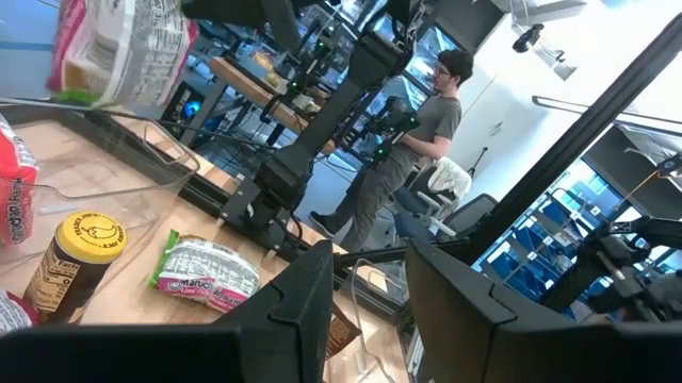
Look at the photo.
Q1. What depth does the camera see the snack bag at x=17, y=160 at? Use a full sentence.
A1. The distance from the camera to the snack bag at x=17, y=160 is 29.0 cm.

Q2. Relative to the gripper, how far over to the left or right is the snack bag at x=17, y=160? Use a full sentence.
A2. The side offset from the fingertips to the snack bag at x=17, y=160 works out to 28.7 cm left.

